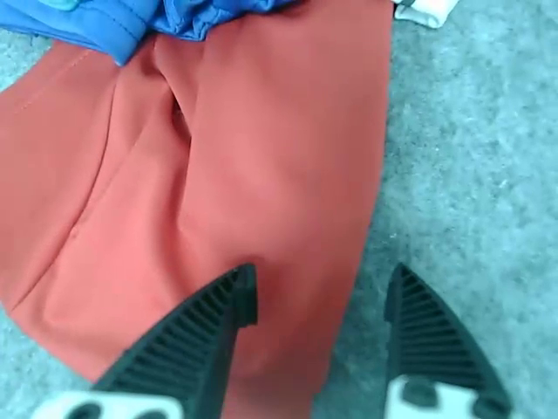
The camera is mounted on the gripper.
Need depth of point (51, 394) from the camera. [cm] Roughly is fine. Format: JSON

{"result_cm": 15}

How far off is point (81, 204) from point (51, 394)? [cm] Roughly is fine. Format: JSON

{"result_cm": 7}

What distance is point (489, 278) from the camera at? [cm] Roughly is fine. Format: JSON

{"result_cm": 15}

Camera-to-point (353, 103) range? [cm] Roughly is fine. Format: JSON

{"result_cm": 16}

Depth reading at point (234, 102)? [cm] Roughly is fine. Format: JSON

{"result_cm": 16}

Let me know the depth of point (454, 289). [cm] Roughly is fine. Format: JSON

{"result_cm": 15}

